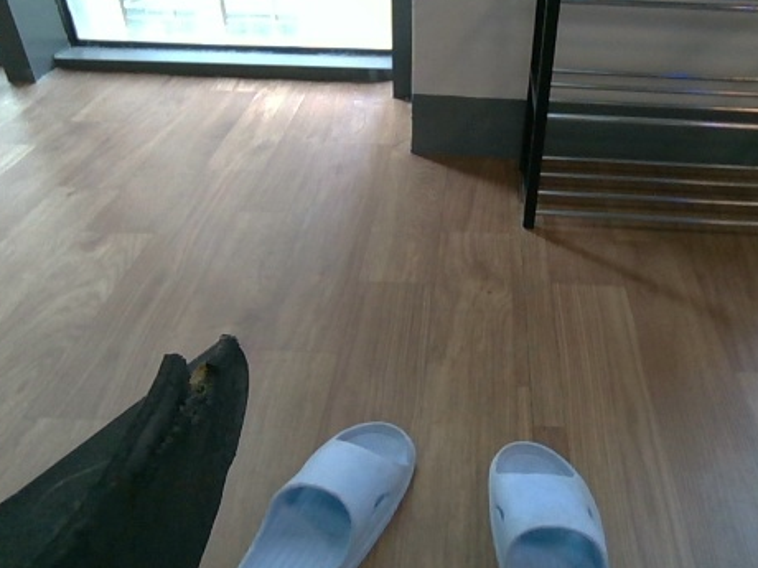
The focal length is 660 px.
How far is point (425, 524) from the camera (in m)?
0.60
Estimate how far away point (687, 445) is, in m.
0.68
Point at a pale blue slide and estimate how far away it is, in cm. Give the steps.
Pixel: (327, 517)
Endpoints: (275, 495), (366, 554)
Span in the image = sqrt((366 - 275)^2 + (554 - 495)^2) = 108 px
True span: about 9.9 cm
Depth = focal length * true span / span in the image = 660 * 9.9 / 108 = 60.5 cm
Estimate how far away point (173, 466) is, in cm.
7.7
